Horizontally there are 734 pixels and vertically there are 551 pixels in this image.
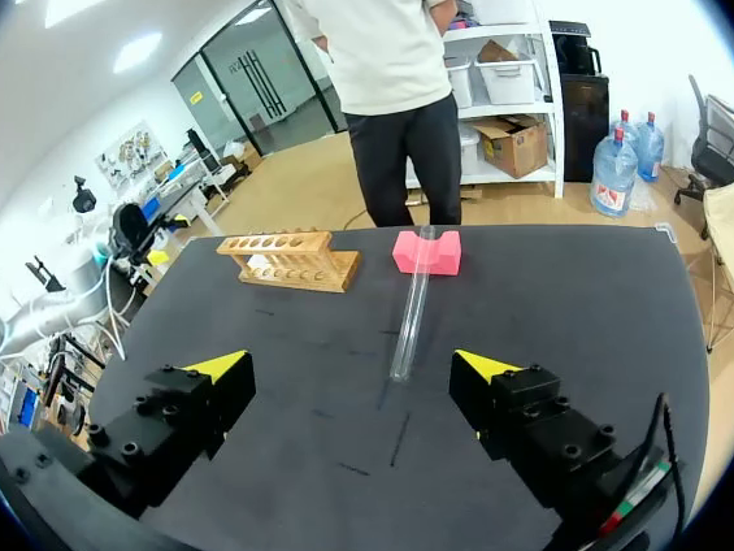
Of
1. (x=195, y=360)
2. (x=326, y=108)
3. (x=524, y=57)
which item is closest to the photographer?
(x=195, y=360)

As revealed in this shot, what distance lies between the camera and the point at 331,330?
13.72 inches

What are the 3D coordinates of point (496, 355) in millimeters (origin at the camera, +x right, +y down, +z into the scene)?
(133, 83, 251)

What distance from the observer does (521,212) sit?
1.330 meters

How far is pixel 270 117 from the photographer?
345.1 centimetres

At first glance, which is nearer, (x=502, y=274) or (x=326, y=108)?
(x=502, y=274)

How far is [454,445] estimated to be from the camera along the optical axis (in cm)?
21.0

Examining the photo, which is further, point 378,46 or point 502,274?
point 378,46

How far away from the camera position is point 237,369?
0.290 feet

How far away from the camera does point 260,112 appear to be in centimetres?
340.4

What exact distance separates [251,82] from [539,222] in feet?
13.165

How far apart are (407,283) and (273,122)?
4169 mm

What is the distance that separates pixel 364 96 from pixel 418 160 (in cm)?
27.0

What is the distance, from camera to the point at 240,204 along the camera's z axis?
9.495 ft

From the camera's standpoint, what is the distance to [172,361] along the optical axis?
0.415 meters

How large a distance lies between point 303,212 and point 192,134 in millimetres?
2570

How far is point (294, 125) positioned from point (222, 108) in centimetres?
142.7

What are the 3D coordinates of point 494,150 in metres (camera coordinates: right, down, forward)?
(0.718, -0.689, 1.301)

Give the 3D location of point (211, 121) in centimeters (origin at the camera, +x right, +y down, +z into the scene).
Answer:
(-276.0, -268.8, 371.8)

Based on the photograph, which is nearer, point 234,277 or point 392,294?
point 392,294

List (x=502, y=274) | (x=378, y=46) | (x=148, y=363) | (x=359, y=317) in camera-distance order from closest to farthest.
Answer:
1. (x=502, y=274)
2. (x=359, y=317)
3. (x=148, y=363)
4. (x=378, y=46)

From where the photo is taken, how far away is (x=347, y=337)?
33.3 centimetres

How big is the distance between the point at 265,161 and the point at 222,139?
1.328 m
